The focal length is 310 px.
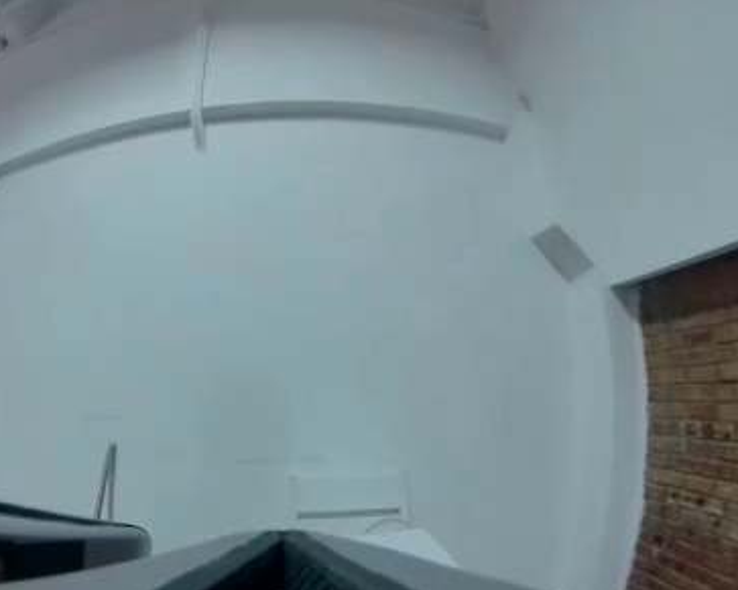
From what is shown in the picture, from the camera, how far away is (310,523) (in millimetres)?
701

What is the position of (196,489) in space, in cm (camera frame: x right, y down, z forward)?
(-47.6, 54.3, 65.9)

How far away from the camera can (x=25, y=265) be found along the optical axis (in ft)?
2.279

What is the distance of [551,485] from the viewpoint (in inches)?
37.29

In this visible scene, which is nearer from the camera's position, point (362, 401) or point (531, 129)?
point (362, 401)

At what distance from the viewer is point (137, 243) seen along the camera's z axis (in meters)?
0.822

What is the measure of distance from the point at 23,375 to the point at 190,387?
2.103ft

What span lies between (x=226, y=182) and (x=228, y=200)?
0.074 meters

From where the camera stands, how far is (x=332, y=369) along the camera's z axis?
0.861 metres

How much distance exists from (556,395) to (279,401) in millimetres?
962

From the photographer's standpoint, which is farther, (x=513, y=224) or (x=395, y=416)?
(x=513, y=224)

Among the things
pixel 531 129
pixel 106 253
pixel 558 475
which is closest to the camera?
pixel 106 253

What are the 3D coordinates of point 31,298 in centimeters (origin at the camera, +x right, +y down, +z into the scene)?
(-112.0, -7.1, 67.2)

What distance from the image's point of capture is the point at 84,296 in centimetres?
72.8

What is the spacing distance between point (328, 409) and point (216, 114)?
43.00 inches

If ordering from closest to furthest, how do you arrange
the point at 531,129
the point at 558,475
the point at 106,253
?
the point at 106,253, the point at 558,475, the point at 531,129

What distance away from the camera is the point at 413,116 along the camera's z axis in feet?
3.911

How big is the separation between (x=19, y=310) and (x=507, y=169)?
190.6 cm

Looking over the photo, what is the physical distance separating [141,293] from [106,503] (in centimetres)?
68.3

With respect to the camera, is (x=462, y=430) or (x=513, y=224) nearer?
(x=462, y=430)

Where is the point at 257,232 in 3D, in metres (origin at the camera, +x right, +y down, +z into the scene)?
(-0.334, -0.202, 0.925)

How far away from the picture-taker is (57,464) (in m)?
0.544

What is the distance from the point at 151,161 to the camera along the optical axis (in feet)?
3.006
